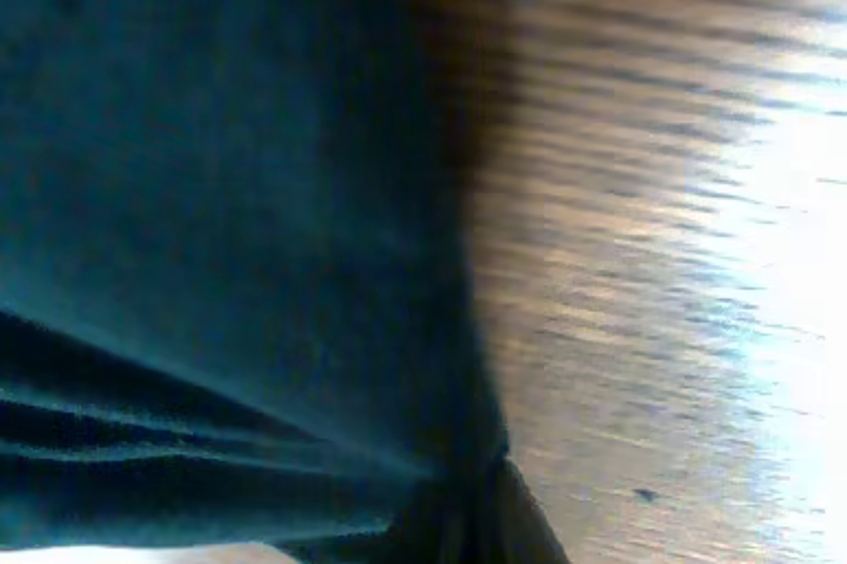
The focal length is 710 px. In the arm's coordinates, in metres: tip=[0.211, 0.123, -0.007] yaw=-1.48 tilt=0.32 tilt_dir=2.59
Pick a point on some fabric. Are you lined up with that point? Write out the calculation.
Fabric: at (126, 343)
Going straight down, the gripper lands at: (469, 483)
Gap right in the image ≈ -0.043 m
Gap up in the image ≈ 0.021 m
Image right, in the arm's axes = (cos(yaw), sin(yaw)) = (cos(-1.48), sin(-1.48)) = (0.091, -0.996)
Image up, in the arm's axes = (-sin(yaw), cos(yaw)) = (0.996, 0.091)
Move = gap right × image right + gap up × image up = -0.043 × (0.091, -0.996) + 0.021 × (0.996, 0.091) = (0.017, 0.045) m
Goal = tip + move = (0.211, 0.123) + (0.017, 0.045) = (0.228, 0.168) m
Distance to move = √(0.017² + 0.045²) = 0.048 m
Lined up (within 0.02 m)? 0.048 ≥ 0.02, so no
